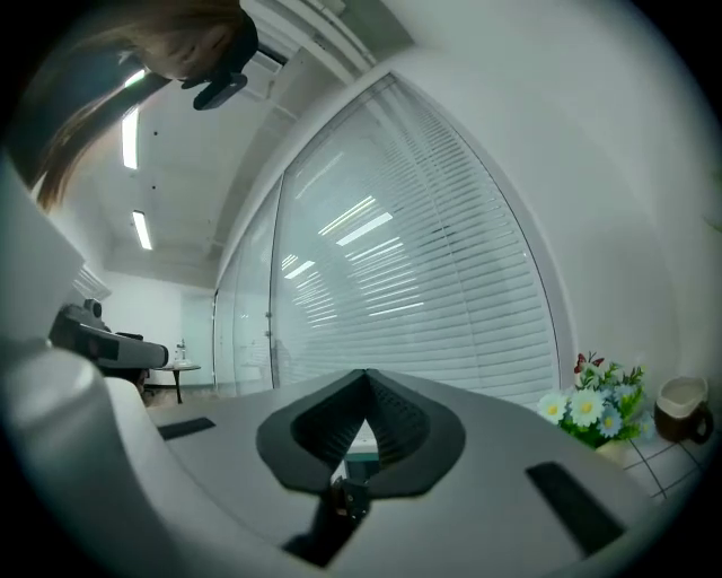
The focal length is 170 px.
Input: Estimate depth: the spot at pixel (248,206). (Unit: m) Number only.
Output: 1.947
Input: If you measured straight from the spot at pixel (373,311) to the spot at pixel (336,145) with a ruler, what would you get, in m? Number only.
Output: 0.886
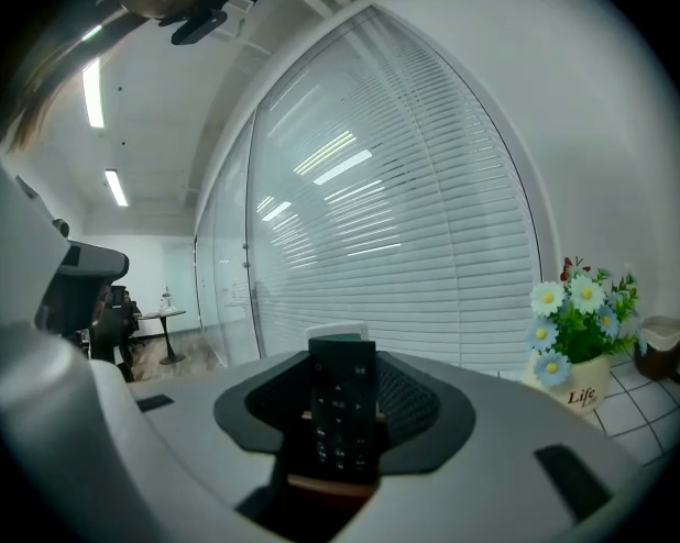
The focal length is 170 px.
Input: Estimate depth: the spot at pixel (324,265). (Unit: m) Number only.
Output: 0.502
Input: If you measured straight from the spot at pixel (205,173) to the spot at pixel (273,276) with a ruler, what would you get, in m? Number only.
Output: 3.663
